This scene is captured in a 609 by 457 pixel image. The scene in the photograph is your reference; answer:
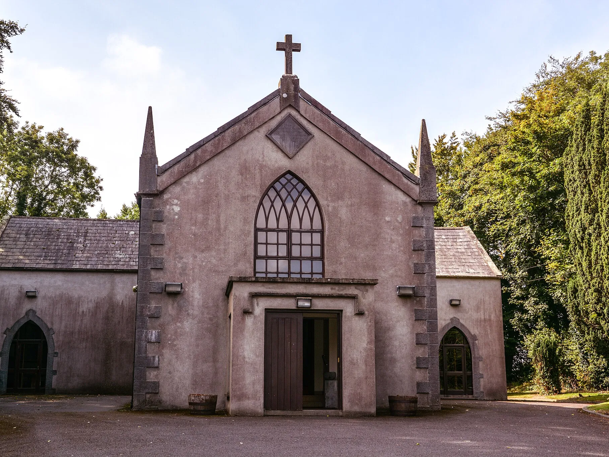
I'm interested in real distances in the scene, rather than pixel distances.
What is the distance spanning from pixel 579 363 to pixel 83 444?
68.5 feet

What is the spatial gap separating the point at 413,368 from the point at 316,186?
5.47 metres

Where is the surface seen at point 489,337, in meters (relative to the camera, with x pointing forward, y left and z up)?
(22.54, -6.94, -4.09)

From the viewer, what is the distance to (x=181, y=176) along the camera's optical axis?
15.9 meters

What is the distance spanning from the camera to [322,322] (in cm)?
1847

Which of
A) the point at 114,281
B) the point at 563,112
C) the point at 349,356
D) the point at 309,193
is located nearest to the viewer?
the point at 349,356

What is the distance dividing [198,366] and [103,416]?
2621mm

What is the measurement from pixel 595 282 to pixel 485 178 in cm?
1435

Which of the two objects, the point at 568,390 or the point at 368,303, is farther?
the point at 568,390

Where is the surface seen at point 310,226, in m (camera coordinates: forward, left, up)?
(16.23, -0.16, 0.06)

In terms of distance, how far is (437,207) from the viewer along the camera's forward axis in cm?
3897

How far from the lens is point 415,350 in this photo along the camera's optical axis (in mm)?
15650

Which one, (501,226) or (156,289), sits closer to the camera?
(156,289)

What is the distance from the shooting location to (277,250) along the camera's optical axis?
16.0 m

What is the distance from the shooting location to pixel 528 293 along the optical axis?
28243mm

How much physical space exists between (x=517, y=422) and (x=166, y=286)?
351 inches

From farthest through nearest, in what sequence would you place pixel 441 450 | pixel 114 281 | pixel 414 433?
pixel 114 281 → pixel 414 433 → pixel 441 450

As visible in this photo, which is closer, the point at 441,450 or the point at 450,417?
the point at 441,450

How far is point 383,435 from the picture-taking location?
10.6 meters

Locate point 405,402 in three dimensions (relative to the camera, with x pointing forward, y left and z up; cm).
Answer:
(1432, -241, -417)

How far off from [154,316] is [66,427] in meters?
4.28

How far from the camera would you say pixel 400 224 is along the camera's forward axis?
1640 centimetres

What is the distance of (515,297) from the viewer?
94.1 ft
